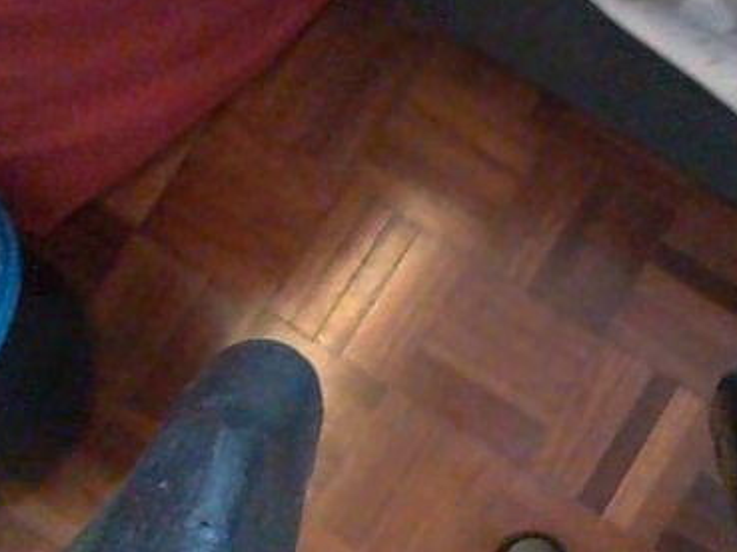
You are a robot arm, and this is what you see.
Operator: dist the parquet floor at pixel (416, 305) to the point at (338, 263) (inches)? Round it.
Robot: 3 in
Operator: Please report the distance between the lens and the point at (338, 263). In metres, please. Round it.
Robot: 0.68 m
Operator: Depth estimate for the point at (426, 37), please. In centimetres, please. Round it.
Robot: 69 cm
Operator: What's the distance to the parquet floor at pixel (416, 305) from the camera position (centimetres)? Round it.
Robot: 67 cm
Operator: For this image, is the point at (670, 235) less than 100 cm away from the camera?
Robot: yes
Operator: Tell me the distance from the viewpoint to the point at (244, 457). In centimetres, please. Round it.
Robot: 7 cm
